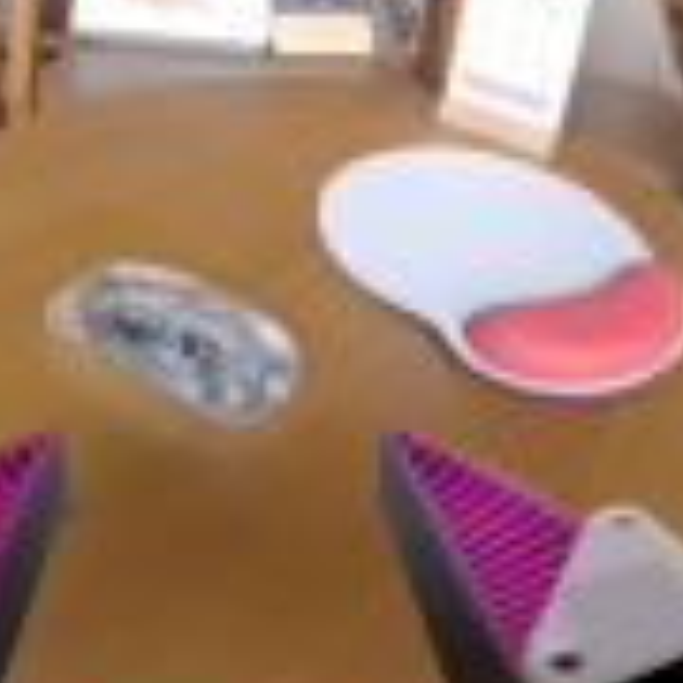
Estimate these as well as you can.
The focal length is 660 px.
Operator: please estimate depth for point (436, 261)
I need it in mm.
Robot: I'd estimate 385 millimeters.
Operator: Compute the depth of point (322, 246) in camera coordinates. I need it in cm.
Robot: About 37.9 centimeters.
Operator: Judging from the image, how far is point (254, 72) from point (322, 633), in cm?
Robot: Around 79.0 centimeters.
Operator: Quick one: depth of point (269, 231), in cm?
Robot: I'd estimate 38.3 centimeters.
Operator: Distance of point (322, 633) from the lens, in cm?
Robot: Maybe 21.1 centimeters.
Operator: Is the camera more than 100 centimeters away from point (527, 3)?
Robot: No.
